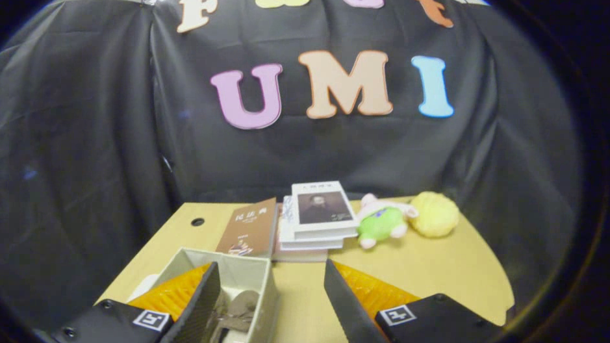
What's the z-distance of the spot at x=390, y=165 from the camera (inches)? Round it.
36 in
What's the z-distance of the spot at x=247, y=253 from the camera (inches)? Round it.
19 in
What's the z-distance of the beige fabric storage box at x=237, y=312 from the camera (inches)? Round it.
14 in
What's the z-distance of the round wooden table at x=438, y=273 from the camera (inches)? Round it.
17 in
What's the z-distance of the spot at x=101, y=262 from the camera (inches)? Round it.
19 in
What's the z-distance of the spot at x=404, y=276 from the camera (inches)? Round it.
18 in
